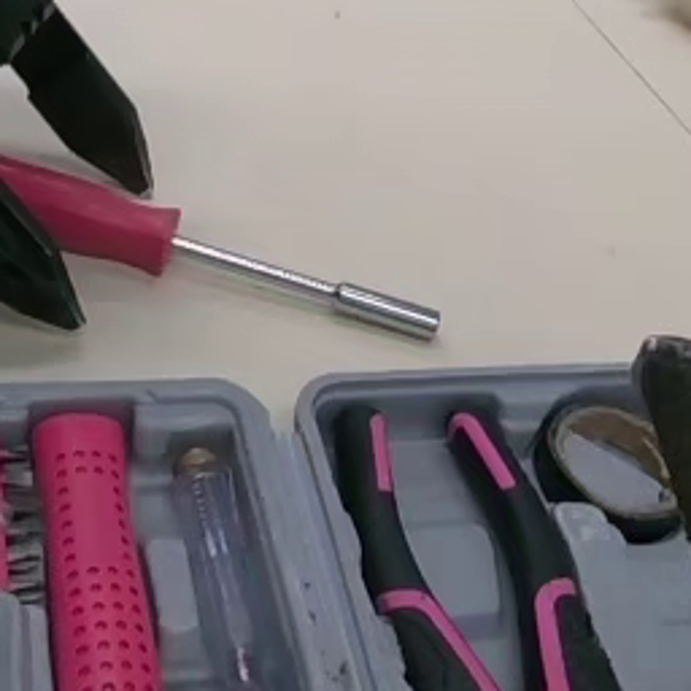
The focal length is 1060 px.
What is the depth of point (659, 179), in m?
0.422
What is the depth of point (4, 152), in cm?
37.1
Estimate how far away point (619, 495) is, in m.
0.280
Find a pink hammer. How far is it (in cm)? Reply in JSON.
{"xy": [98, 641], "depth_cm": 22.1}
